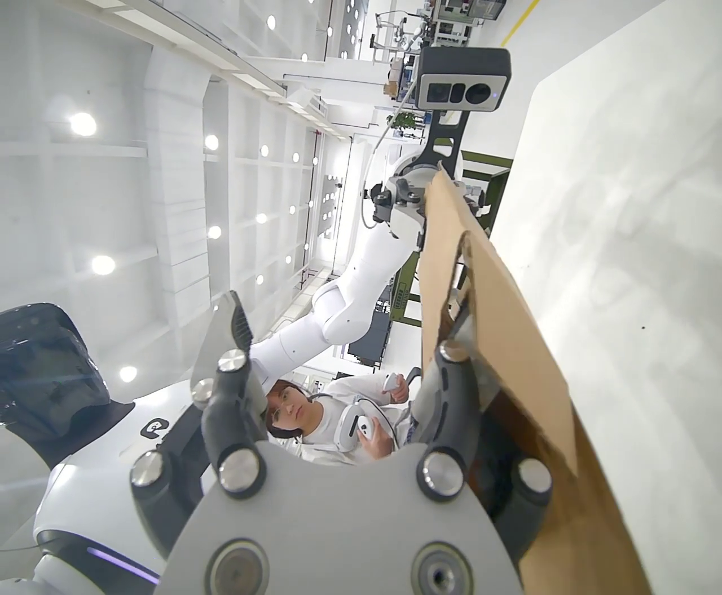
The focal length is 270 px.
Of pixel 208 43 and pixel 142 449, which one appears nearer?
pixel 142 449

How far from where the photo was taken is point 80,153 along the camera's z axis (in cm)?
295.1

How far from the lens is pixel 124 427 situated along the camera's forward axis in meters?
0.36

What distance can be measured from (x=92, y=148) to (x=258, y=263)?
11.052ft

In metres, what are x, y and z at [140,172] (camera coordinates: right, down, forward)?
(-3.051, -1.635, 3.645)

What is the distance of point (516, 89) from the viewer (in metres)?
1.82

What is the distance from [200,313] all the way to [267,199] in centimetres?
279.7

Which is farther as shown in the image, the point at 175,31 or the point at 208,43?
the point at 208,43

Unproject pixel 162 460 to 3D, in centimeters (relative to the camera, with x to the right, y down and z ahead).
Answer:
(-4.6, 4.2, 6.1)

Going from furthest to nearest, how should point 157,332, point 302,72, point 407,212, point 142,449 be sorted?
1. point 302,72
2. point 157,332
3. point 142,449
4. point 407,212

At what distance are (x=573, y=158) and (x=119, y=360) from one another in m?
4.91

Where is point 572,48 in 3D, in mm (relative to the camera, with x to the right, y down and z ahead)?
(1107, -1215, 1209)

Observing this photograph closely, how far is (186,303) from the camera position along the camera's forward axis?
4.44 m

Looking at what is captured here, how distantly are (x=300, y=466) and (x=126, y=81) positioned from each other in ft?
17.11

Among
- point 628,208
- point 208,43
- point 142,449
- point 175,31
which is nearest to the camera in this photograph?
point 628,208

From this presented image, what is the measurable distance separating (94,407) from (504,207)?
34.05 inches

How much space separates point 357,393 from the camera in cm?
106.4

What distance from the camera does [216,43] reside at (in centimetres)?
337.2

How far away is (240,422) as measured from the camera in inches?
2.62

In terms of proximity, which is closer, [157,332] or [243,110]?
[157,332]

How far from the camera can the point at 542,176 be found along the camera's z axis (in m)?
0.44

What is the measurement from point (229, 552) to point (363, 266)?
392 millimetres

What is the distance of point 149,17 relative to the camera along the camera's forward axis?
267.2 centimetres
